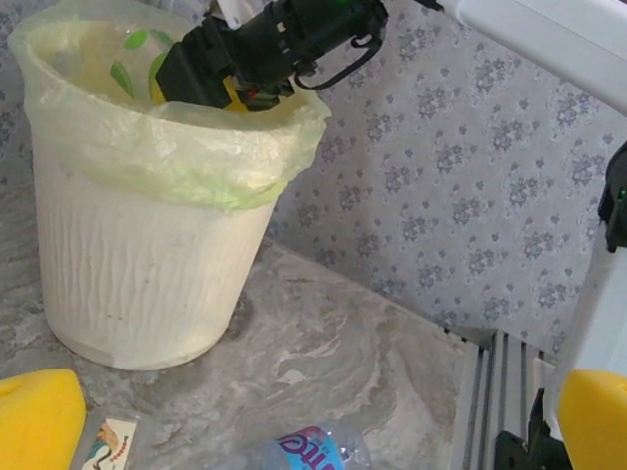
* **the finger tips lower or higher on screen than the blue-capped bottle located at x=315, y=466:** higher
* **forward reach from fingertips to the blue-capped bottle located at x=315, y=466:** 21 centimeters
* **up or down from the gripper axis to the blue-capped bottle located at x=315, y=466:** down
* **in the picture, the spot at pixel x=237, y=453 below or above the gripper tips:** below
